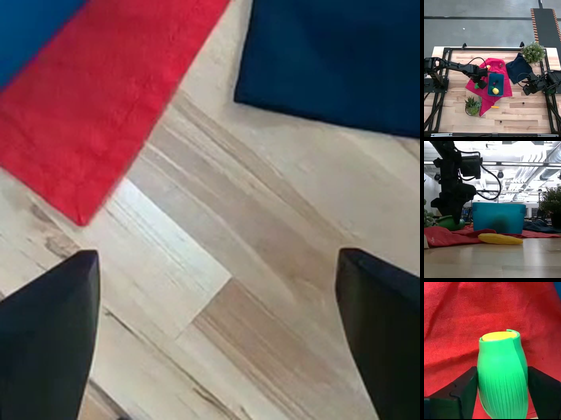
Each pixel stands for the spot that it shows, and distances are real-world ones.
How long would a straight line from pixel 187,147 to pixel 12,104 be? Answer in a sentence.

The vector from pixel 187,147 to pixel 12,104 has a length of 10 centimeters.

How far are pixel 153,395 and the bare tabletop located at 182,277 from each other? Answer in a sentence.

The straight-line distance between pixel 153,395 and the bare tabletop located at 182,277 is 6 centimeters.

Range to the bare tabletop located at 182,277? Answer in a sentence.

From the viewpoint of this photo, the bare tabletop located at 182,277 is 26 centimeters away.

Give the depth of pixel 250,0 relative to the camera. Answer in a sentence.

In camera coordinates, pixel 250,0 has a depth of 27 centimeters.

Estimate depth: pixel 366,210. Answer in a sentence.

Relative to the camera, pixel 366,210 sits at a depth of 25 centimeters.

